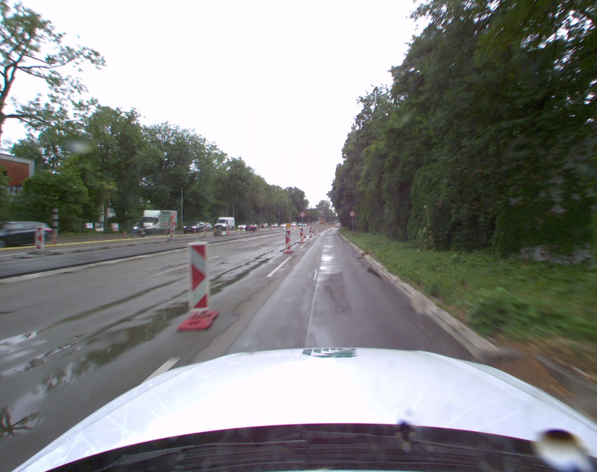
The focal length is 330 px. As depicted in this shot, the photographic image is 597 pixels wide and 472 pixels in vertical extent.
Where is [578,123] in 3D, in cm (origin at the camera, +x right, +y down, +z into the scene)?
(763, -300, 825)

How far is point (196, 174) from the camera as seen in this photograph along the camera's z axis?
57546mm

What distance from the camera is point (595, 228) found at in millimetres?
6335

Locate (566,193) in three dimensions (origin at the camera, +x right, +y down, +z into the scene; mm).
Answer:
(8790, -1357, 10060)

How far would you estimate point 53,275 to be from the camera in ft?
34.1

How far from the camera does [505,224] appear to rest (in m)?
11.4

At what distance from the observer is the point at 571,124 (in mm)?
8398

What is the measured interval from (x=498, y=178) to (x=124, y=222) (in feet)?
141

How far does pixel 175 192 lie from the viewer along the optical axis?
182ft

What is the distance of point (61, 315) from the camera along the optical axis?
5.98 m

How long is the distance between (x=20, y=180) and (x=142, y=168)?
13.8 m

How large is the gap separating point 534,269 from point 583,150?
12.2ft

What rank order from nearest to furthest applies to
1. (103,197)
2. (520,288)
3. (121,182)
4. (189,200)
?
1. (520,288)
2. (103,197)
3. (121,182)
4. (189,200)

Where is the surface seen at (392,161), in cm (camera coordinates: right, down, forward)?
(588, -450, 1970)

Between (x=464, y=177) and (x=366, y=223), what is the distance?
28401 mm

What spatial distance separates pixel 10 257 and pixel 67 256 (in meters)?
2.03

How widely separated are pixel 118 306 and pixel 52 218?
2934 cm

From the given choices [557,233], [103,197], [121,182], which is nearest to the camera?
[557,233]

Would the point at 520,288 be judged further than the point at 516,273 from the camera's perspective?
No

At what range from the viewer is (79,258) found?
1413 centimetres

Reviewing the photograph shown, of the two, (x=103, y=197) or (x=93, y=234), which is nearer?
(x=93, y=234)

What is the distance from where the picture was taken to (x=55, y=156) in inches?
2420

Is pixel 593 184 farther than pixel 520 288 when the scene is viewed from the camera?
Yes
